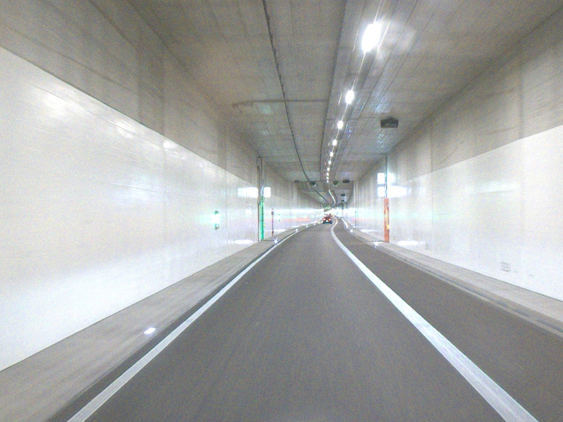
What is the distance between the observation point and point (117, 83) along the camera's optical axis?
1026cm

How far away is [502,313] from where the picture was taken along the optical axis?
10.7 meters

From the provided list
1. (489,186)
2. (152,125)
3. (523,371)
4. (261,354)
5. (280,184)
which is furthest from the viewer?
(280,184)

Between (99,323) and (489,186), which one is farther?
(489,186)

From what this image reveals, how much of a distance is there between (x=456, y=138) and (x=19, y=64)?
14.9 m

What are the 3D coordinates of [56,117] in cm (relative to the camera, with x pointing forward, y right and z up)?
(781, -265, 106)

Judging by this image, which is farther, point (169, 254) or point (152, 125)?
point (169, 254)

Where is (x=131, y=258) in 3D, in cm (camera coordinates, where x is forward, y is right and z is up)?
(1093, -250, -75)

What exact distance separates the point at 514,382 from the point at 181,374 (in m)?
3.30

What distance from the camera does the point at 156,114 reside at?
1284 cm

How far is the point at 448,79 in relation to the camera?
1660 cm

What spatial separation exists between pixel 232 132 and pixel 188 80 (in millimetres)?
9329

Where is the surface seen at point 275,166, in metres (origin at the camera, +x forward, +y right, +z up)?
(44.53, -0.40, 2.92)

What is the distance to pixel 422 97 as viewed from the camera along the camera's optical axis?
19188 mm

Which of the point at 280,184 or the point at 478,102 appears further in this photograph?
the point at 280,184

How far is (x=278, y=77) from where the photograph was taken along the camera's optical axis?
16546 mm

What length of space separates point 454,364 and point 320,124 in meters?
18.6

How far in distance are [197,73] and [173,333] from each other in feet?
28.5

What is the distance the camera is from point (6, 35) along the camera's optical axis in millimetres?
6569

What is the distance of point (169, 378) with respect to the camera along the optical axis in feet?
21.0

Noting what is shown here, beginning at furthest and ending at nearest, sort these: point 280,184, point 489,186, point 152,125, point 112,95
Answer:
point 280,184
point 489,186
point 152,125
point 112,95

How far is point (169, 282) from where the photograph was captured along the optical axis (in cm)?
1379

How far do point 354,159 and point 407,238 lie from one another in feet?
38.7
